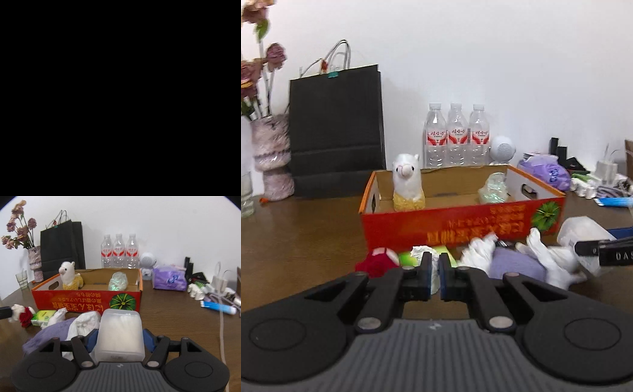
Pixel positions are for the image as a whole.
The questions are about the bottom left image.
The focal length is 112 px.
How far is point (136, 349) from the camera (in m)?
0.104
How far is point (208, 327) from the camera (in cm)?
21.7
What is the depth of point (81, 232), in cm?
49.1
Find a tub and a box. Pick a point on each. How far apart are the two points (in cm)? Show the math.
Tub: pixel (120, 331), depth ≈ 12.0 cm
Box: pixel (84, 300), depth ≈ 24.9 cm
Difference in the image plane ≈ 9.2 cm
Depth difference = 24.9 − 12.0 = 12.9 cm
Straight-line distance = √(difference in the image plane² + depth difference²) = √(9.2² + 12.9²) = 15.8 cm
